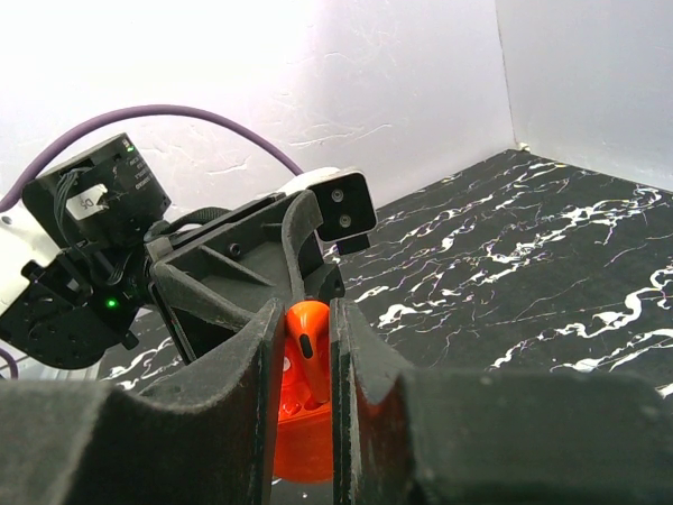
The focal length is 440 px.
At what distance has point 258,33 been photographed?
59.3 cm

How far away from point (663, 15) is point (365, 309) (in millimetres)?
439

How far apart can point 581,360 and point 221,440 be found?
0.373 meters

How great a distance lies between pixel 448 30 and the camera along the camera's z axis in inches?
26.31

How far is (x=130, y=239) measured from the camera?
27.1cm

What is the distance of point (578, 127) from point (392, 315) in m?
0.406

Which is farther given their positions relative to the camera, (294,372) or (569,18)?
(569,18)

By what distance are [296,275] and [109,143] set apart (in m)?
0.147

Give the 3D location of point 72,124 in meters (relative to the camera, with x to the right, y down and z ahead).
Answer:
(-0.344, -0.167, 0.569)

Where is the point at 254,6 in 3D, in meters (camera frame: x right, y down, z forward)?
(-0.109, -0.324, 0.579)

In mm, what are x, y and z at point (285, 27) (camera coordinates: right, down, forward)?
(-70, -306, 600)

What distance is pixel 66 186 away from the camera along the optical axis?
0.244 m

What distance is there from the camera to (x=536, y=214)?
0.551m

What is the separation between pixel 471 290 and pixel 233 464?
17.26 inches

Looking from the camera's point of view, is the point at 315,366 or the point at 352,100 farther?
the point at 352,100

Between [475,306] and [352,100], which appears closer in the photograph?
[475,306]

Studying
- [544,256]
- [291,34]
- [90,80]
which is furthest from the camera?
[291,34]

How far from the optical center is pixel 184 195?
646 millimetres

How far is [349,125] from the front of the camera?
67.8cm

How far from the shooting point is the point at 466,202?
63.5 centimetres

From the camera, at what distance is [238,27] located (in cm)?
58.3

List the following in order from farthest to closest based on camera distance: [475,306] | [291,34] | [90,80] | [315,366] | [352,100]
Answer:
[352,100] → [291,34] → [90,80] → [475,306] → [315,366]

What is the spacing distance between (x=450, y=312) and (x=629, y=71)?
1.196 feet
